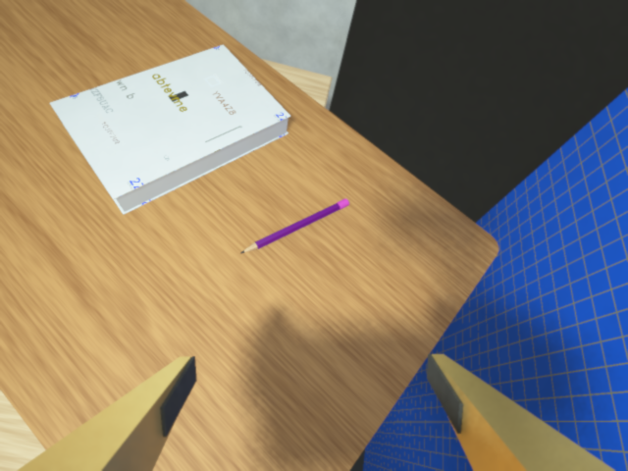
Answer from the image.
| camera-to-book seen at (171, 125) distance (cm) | 37.0 |
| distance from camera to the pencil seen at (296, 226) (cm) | 36.1 |
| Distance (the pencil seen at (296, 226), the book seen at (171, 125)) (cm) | 16.8 |
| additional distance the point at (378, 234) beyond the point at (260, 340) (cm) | 6.9 |
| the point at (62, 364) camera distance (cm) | 28.1 |
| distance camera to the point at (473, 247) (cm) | 39.3 |
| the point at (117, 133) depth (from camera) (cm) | 35.5 |
